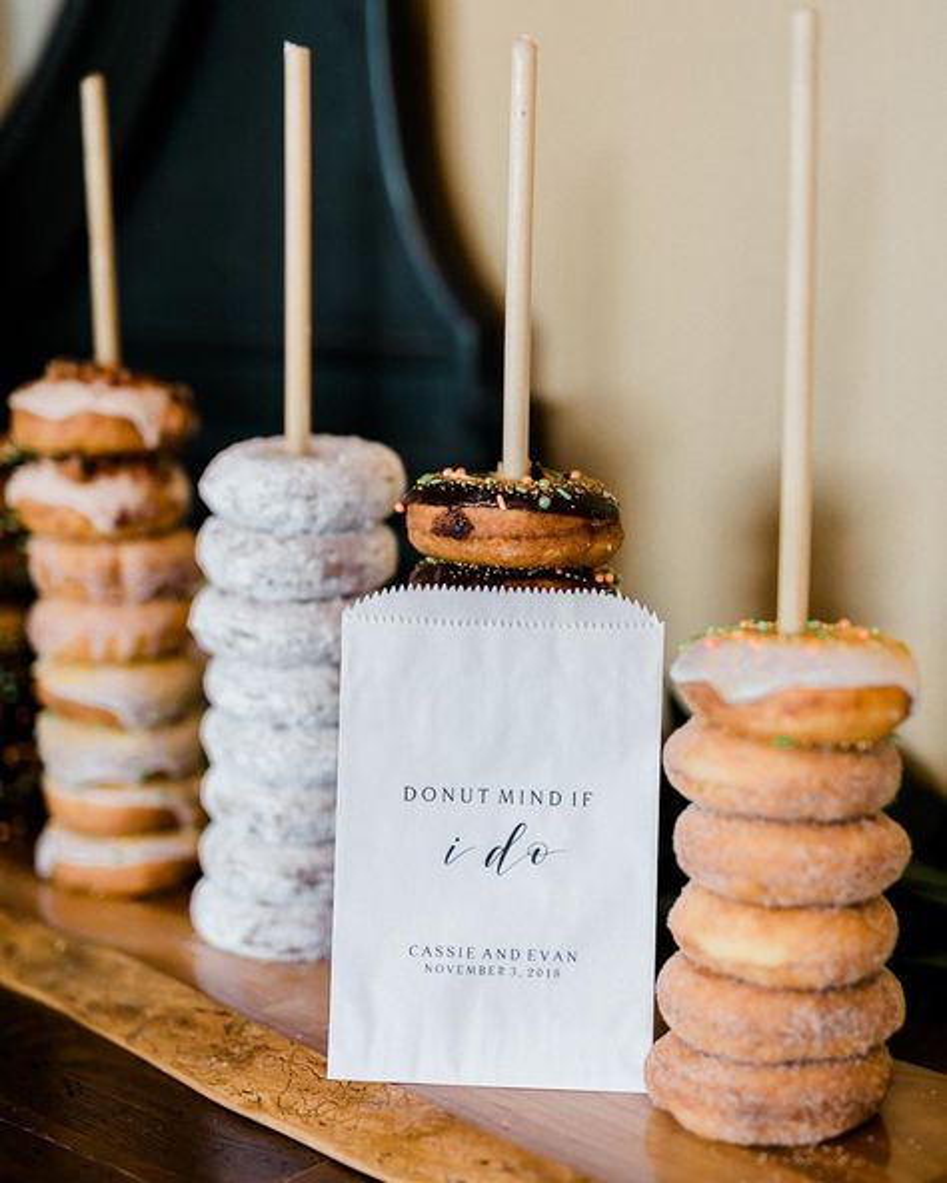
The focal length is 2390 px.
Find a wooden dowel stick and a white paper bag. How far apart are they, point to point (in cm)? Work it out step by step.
Wooden dowel stick: pixel (802, 326), depth ≈ 88.1 cm
White paper bag: pixel (498, 840), depth ≈ 93.7 cm
Difference across the image ≈ 22.5 cm
Depth difference = 93.7 − 88.1 = 5.6 cm
Total distance = √(difference across the image² + depth difference²) = √(22.5² + 5.6²) = 23.2 cm
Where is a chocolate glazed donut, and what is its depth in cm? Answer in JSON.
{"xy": [514, 520], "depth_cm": 95.3}
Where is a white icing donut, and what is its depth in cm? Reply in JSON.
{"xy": [794, 660], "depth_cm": 86.3}
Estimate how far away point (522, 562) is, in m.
0.96
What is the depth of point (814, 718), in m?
0.86
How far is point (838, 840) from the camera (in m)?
0.87
